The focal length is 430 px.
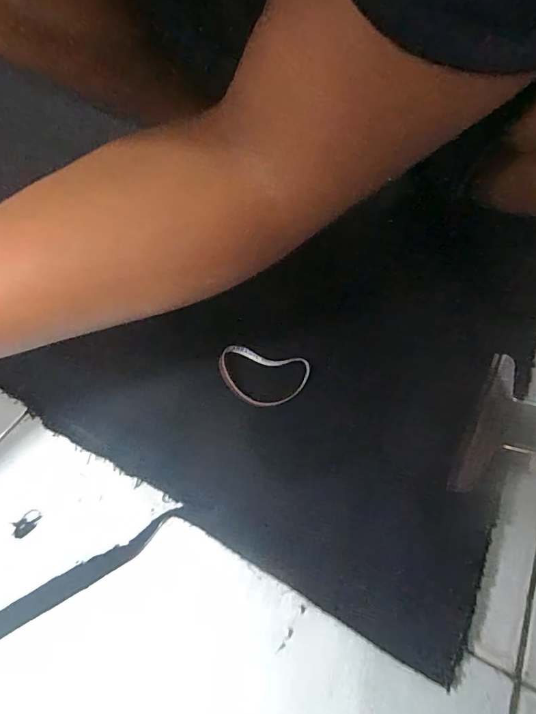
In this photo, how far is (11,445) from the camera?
1.124ft

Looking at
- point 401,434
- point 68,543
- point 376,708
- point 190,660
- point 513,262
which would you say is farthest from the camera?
point 513,262

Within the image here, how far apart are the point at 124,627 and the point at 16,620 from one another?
6.9cm

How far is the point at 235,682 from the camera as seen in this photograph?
25.9 cm

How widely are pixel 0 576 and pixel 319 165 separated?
0.322 metres

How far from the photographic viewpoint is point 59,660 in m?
0.280

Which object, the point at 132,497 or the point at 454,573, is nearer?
the point at 454,573

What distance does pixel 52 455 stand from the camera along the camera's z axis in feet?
1.099

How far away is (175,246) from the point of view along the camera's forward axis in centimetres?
18.9

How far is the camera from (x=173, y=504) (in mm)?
311

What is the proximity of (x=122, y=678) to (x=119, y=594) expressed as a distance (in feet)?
0.165

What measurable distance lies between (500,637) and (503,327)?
24.7cm

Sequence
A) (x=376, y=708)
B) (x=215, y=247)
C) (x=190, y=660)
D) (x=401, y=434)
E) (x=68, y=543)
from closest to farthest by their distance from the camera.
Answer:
(x=215, y=247) → (x=376, y=708) → (x=190, y=660) → (x=68, y=543) → (x=401, y=434)

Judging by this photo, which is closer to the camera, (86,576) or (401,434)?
(86,576)

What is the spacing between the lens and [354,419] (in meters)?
0.357

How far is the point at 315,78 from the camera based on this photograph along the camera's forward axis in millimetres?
156

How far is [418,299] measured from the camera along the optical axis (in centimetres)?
38.9

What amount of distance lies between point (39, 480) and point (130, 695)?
0.527ft

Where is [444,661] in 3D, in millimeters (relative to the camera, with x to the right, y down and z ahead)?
(105, 181, 250)

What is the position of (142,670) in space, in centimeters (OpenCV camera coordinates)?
(-8.3, 20.7, 27.6)

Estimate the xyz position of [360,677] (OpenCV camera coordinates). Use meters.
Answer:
(0.056, 0.194, 0.253)

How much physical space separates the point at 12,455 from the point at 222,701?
235 mm

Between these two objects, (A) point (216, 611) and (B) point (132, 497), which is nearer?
(A) point (216, 611)
